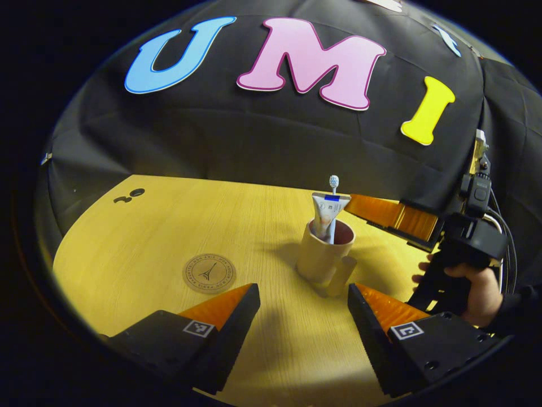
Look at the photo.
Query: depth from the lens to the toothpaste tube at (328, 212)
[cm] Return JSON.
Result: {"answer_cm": 19.5}
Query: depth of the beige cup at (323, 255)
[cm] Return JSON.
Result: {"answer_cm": 22.7}
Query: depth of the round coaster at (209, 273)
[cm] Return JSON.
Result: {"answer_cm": 26.2}
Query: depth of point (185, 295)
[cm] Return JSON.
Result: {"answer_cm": 21.5}
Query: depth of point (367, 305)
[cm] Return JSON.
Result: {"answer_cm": 9.1}
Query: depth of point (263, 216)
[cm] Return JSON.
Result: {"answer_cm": 42.3}
